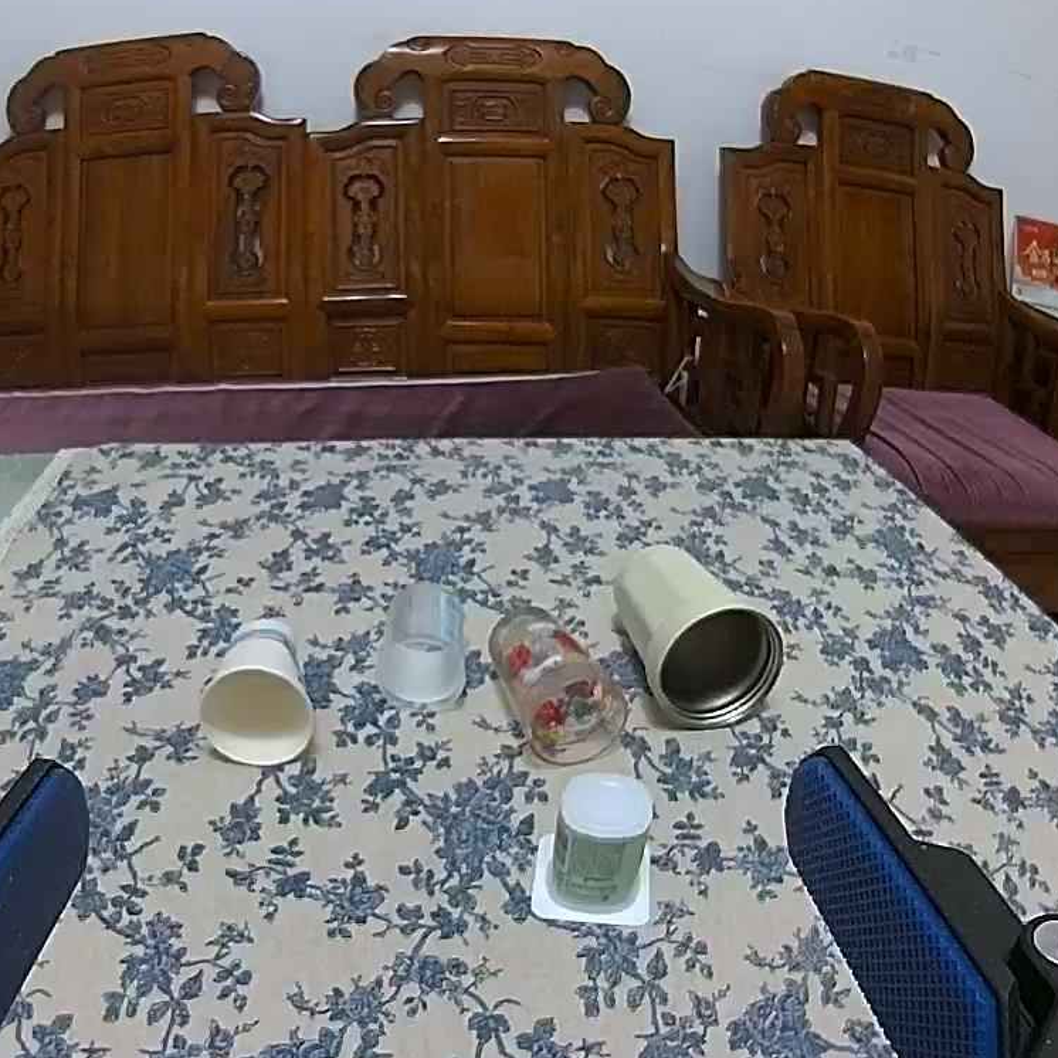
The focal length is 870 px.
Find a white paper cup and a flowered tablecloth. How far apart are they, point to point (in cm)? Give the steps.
White paper cup: at (258, 695), depth ≈ 50.8 cm
Flowered tablecloth: at (386, 986), depth ≈ 37.8 cm
Offset in the image plane ≈ 14.6 cm
Depth offset = 50.8 − 37.8 = 13.0 cm
Straight-line distance = √(offset in the image plane² + depth offset²) = √(14.6² + 13.0²) = 19.5 cm
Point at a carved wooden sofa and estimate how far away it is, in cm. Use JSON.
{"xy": [216, 291], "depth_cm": 158.0}
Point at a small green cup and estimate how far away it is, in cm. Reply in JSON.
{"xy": [602, 844], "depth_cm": 39.7}
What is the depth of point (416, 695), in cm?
58.2
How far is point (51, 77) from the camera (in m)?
1.449
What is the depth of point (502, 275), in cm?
160.1
